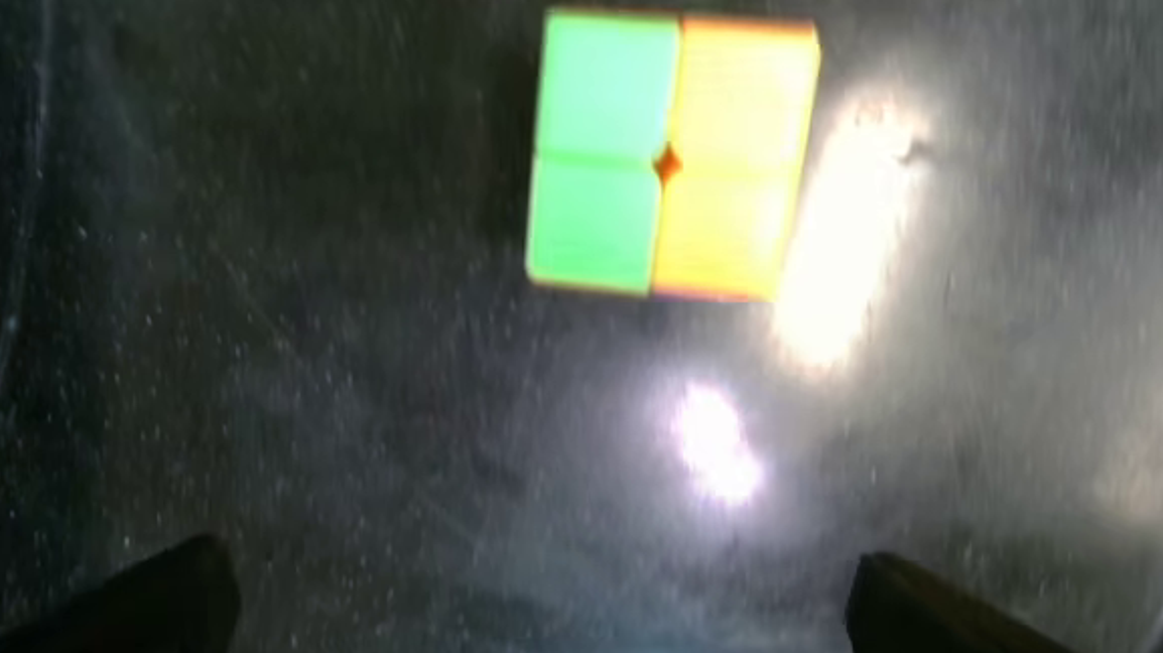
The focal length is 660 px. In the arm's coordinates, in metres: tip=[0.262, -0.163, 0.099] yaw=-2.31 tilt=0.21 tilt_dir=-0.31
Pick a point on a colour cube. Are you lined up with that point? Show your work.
Colour cube: at (678, 91)
Going straight down, the gripper lands at: (587, 353)
Gap right in the image ≈ 0.018 m
Gap up in the image ≈ 0.069 m
Image right, in the arm's axes = (cos(yaw), sin(yaw)) = (cos(-2.31), sin(-2.31)) = (-0.674, -0.739)
Image up, in the arm's axes = (-sin(yaw), cos(yaw)) = (0.739, -0.674)
Move = gap right × image right + gap up × image up = 0.018 × (-0.674, -0.739) + 0.069 × (0.739, -0.674) = (0.039, -0.060) m
New position = tip + move = (0.262, -0.163) + (0.039, -0.060) = (0.301, -0.223) m
Distance to move = √(0.039² + (-0.060)²) = 0.072 m
Lined up (within 0.02 m)? 0.072 ≥ 0.02, so no
